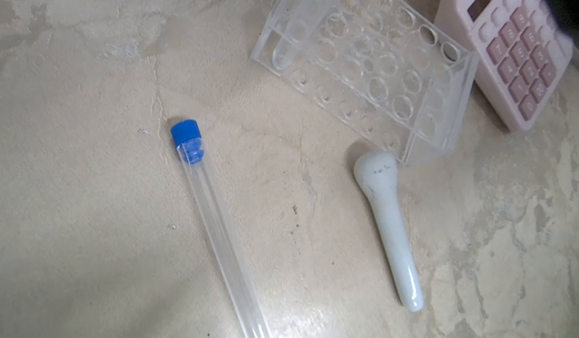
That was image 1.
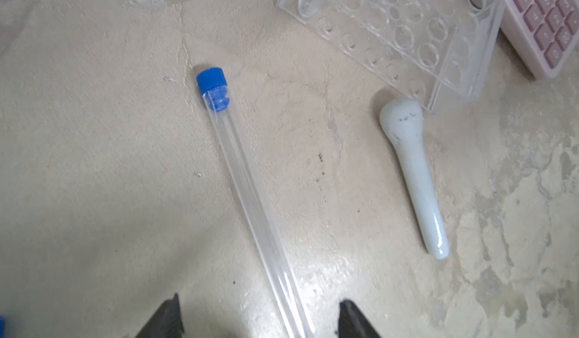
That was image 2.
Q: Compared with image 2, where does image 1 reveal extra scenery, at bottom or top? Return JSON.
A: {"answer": "top"}
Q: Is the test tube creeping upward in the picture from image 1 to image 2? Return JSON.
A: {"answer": "yes"}
